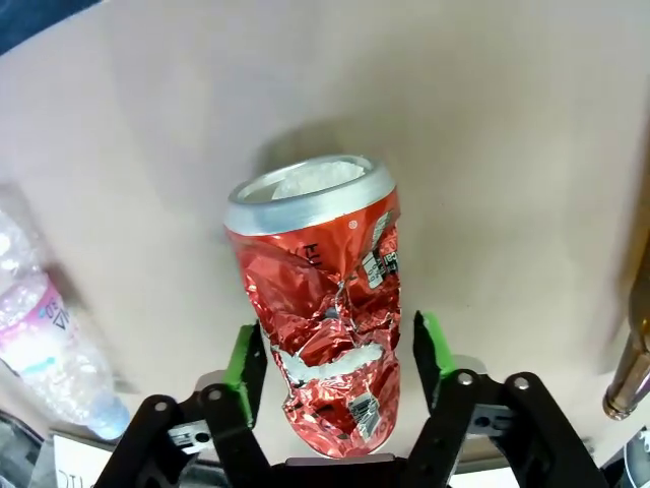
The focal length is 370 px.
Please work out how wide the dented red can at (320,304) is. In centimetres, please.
4.8cm, roughly.
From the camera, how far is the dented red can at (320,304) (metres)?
Somewhere near 0.109m.
